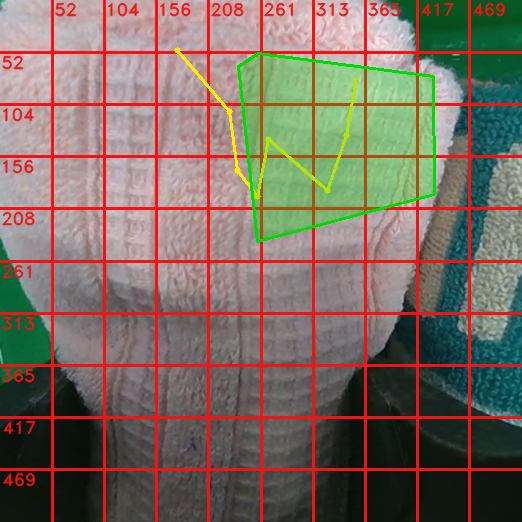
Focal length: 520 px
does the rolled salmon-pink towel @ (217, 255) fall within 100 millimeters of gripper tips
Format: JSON {"estimate": true}
